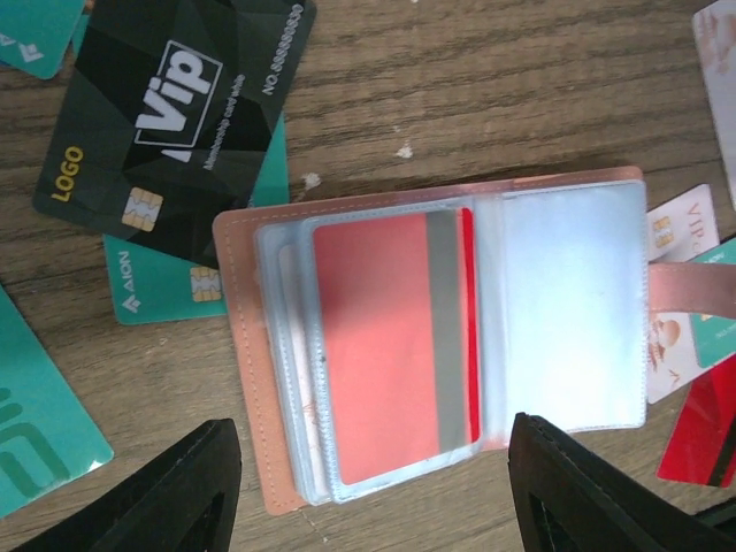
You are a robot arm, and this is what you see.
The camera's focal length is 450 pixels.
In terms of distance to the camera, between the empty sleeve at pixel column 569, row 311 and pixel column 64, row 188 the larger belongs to the empty sleeve at pixel column 569, row 311.
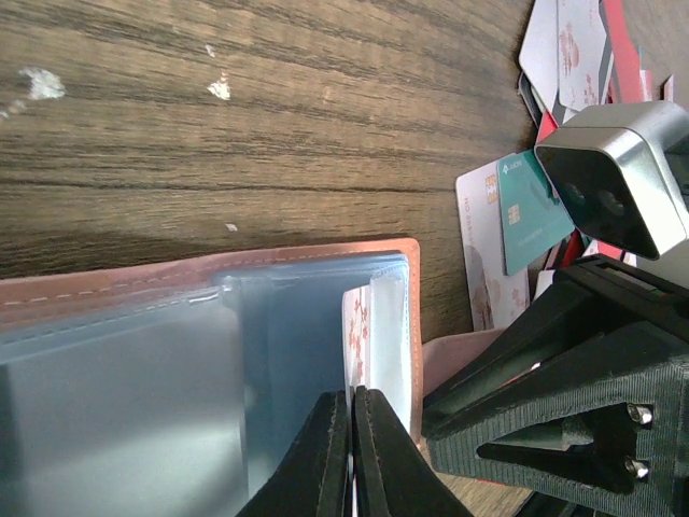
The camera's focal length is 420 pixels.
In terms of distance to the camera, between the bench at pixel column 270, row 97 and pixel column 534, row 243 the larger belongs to pixel column 534, row 243.
